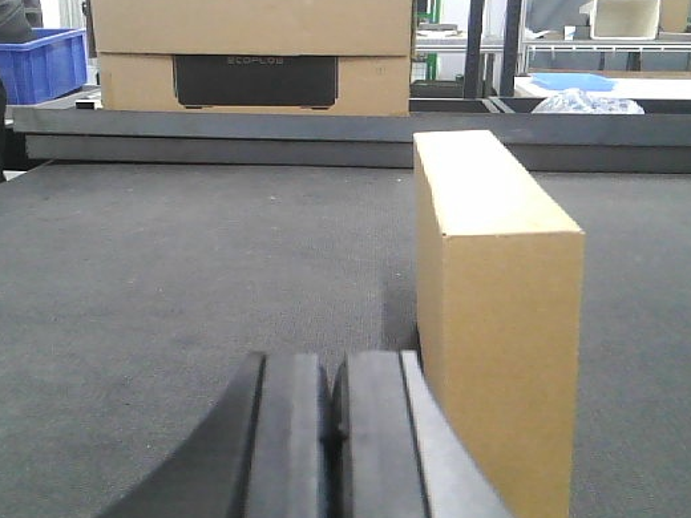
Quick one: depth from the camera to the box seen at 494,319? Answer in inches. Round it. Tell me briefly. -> I'd say 10 inches.
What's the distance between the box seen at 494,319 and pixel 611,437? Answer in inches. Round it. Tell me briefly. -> Close to 7 inches.
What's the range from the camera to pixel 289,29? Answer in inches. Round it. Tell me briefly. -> Close to 36 inches.
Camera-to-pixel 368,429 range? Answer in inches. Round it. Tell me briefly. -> 3 inches, roughly.
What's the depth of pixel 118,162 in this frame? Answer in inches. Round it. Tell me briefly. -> About 38 inches from the camera.
